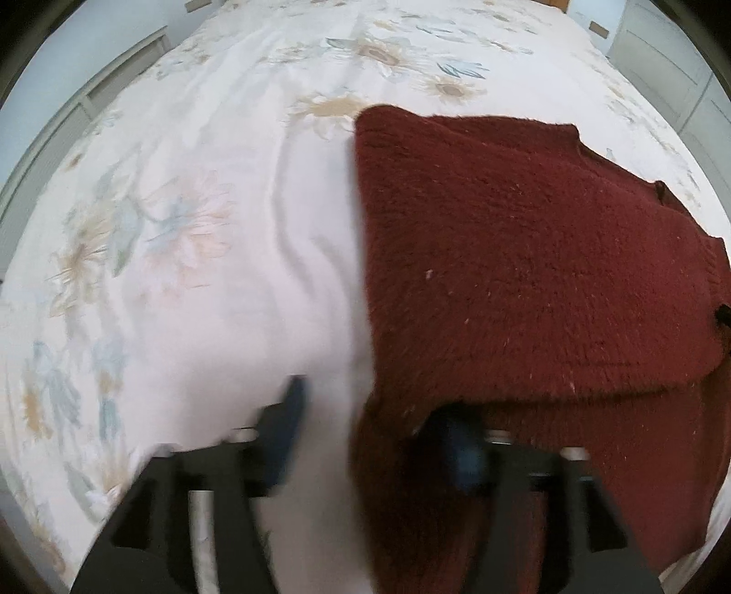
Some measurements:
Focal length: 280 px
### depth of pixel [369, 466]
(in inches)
3.7 in

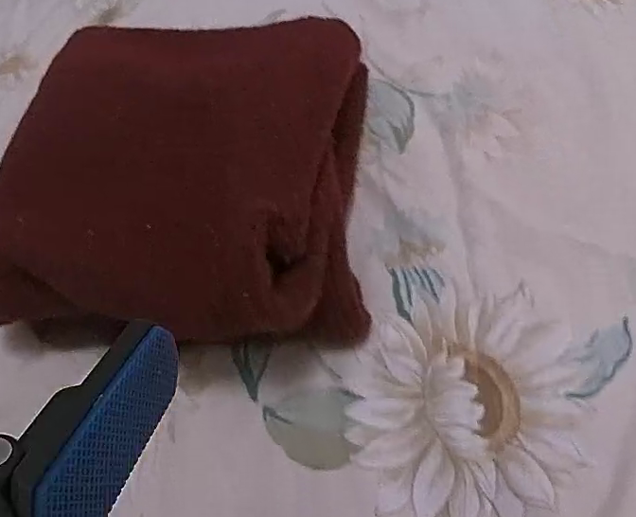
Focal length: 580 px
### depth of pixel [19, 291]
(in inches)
13.2 in

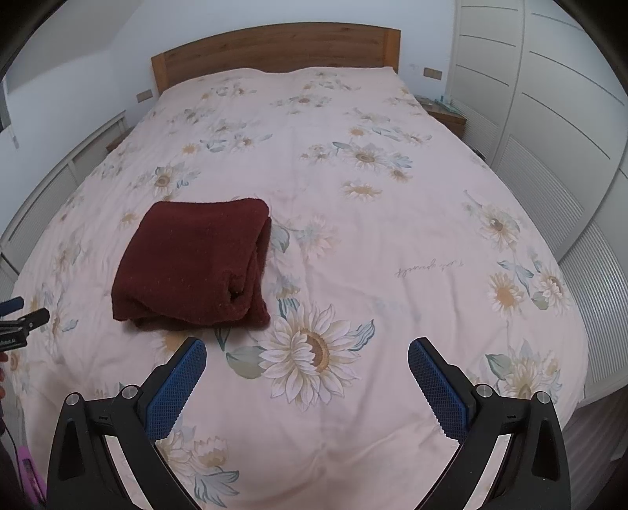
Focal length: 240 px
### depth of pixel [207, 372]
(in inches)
11.0 in

